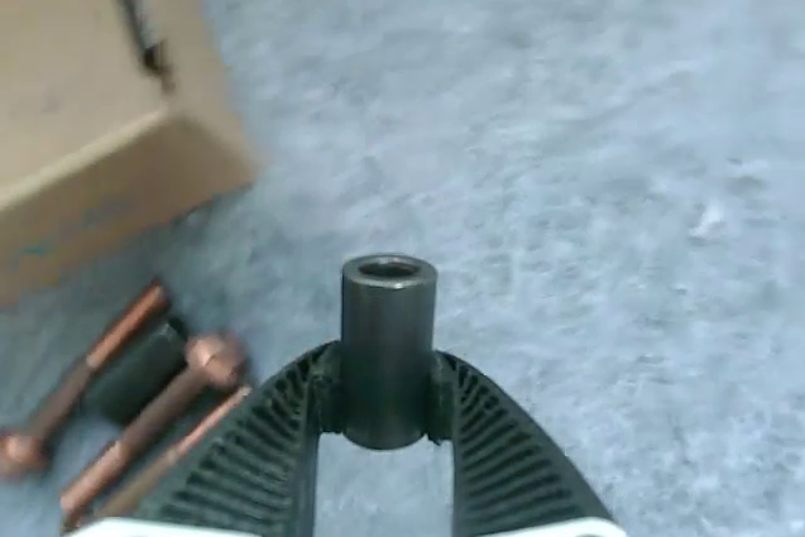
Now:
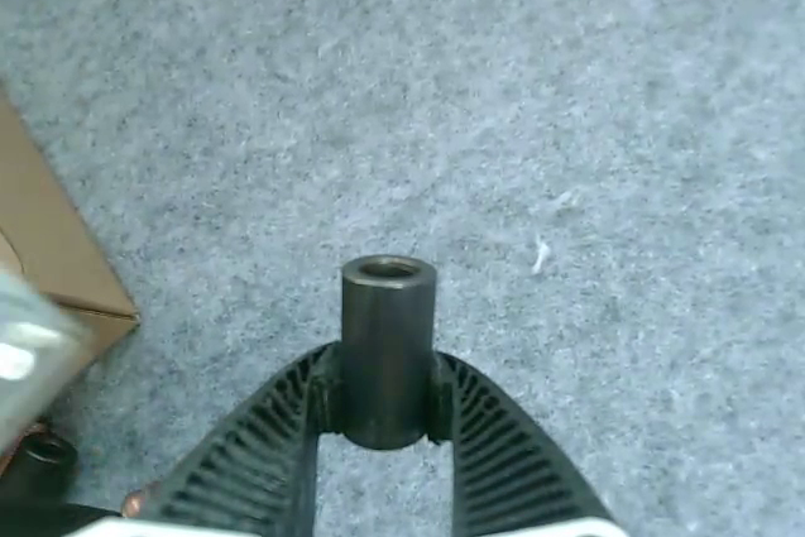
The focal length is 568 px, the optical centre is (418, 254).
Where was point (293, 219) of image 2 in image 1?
[444, 112]
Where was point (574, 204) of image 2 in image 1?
[763, 175]
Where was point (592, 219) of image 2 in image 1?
[773, 196]
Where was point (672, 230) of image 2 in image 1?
out of view
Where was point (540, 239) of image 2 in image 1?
[710, 202]
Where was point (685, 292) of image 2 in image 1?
out of view
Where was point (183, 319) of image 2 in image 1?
[304, 187]
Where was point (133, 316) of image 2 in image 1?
[250, 170]
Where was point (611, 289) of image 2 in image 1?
[773, 273]
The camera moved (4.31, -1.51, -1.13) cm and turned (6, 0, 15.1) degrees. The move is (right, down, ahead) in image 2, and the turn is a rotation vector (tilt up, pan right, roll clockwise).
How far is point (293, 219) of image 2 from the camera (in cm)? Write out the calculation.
Same point in image 1: (444, 112)
Lens distortion: small
With the camera's turn undone = (444, 112) rotated by (-6, 0, -15.1) degrees = (414, 171)
Disparity in x = 414 - 293 = 121 px
Pixels from centre = 414 - 418 = -4 px
Depth = (focal length * move right - pixels from centre * move ahead) / disparity = (568 * 4.31 - (-4) * (-1.13)) / 121 = (2448.08 - 4.52) / 121 = 2443.56 / 121 = 20.2 cm
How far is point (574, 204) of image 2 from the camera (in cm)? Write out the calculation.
Same point in image 1: (763, 175)
Lens distortion: small
With the camera's turn undone = (763, 175) rotated by (-6, 0, -15.1) degrees = (733, 149)
Disparity in x = 733 - 574 = 159 px
Pixels from centre = 733 - 418 = 315 px
Depth = (focal length * move right - pixels from centre * move ahead) / disparity = (568 * 4.31 - 315 * (-1.13)) / 159 = (2448.08 - (-355.95)) / 159 = 2804.03 / 159 = 17.6 cm
